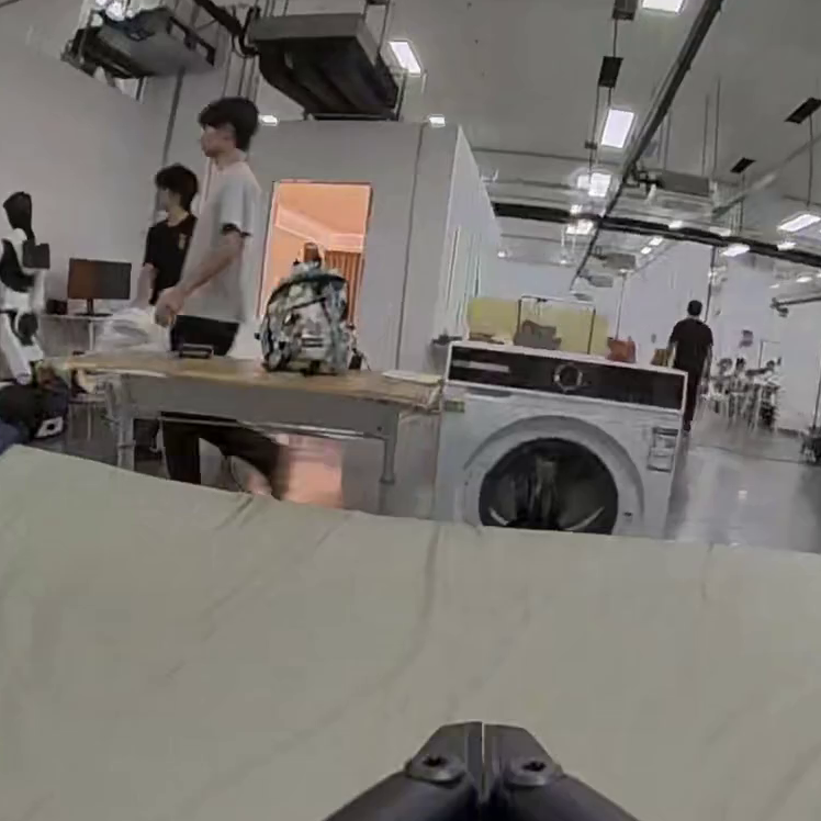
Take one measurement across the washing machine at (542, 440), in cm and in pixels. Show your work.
True size ≈ 58.4 cm
Opposite edges: (440, 429), (677, 455)
Size in the image = √((677 − 440)² + (455 − 429)²) = 238 px
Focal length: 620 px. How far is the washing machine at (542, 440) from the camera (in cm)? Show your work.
Depth = focal length × true size ÷ size in the image = 620 × 58.4 ÷ 238 = 152.1 cm
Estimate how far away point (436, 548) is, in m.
0.856
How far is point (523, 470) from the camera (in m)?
1.630
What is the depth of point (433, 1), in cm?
637.4
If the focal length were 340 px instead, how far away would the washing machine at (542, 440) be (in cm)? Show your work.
Depth = focal length × true size ÷ size in the image = 340 × 58.4 ÷ 238 = 83.4 cm
